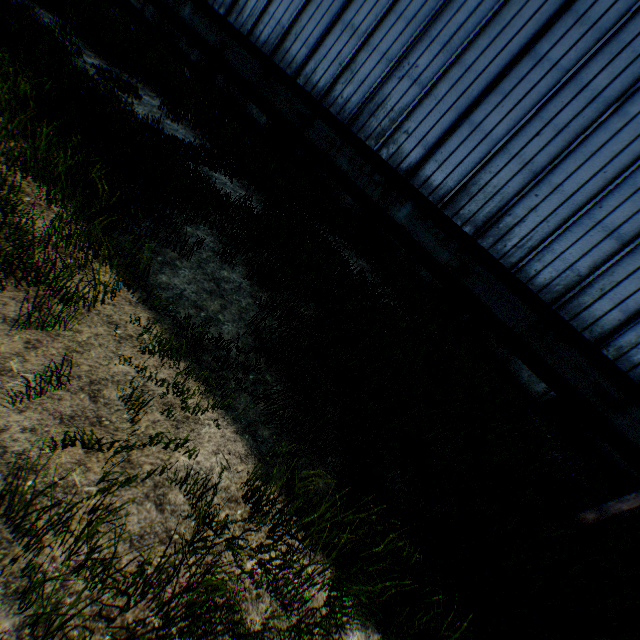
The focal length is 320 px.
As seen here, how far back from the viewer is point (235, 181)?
24.9 ft

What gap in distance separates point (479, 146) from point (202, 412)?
10.6 m

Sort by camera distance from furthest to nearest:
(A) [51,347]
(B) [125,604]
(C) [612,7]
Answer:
(C) [612,7] → (A) [51,347] → (B) [125,604]

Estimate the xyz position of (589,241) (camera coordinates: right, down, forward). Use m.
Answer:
(7.24, -2.11, 8.60)

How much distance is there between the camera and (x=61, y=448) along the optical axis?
7.30ft

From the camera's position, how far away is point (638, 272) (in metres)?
8.25

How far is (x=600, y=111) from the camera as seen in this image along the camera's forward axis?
844 centimetres

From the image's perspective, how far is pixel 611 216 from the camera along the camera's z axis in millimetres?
8414

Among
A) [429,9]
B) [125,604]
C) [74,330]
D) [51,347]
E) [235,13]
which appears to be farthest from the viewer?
[235,13]

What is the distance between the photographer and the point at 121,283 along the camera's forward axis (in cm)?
336

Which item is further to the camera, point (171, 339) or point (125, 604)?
point (171, 339)

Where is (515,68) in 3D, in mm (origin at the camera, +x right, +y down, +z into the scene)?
(5565, -7159, 9109)

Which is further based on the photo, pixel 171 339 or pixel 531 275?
pixel 531 275

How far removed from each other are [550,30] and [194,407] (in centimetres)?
1291

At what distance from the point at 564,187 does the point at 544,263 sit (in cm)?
209

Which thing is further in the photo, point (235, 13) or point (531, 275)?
point (235, 13)

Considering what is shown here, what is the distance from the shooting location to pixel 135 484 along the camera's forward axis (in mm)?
2338

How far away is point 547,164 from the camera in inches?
350

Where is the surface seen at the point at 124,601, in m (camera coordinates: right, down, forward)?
(-1.17, 1.68, 1.91)

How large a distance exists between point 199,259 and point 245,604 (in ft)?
13.0

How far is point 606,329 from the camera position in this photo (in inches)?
336

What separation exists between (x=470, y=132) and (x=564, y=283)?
5.18m

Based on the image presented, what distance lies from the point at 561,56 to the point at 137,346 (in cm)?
1250
